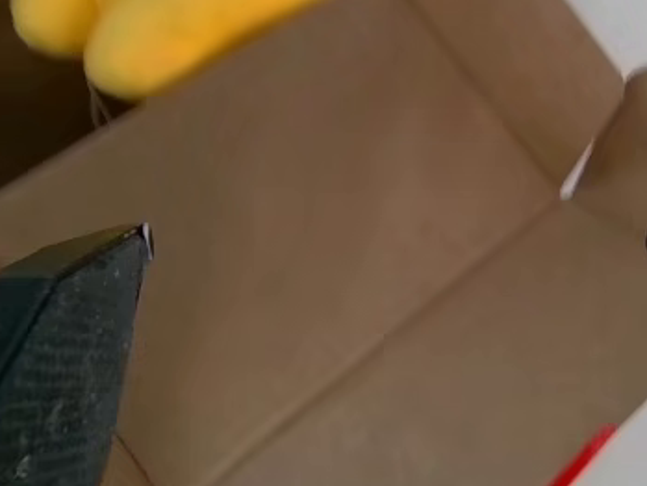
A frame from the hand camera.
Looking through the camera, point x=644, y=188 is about 8.1 inches away.
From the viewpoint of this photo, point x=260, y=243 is 7.6 inches away.
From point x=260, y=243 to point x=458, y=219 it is 2.1 inches.
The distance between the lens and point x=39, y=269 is 3.2 inches.
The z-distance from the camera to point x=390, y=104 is 8.1 inches.
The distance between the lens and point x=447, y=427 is 7.5 inches.
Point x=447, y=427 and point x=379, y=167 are 2.8 inches apart.
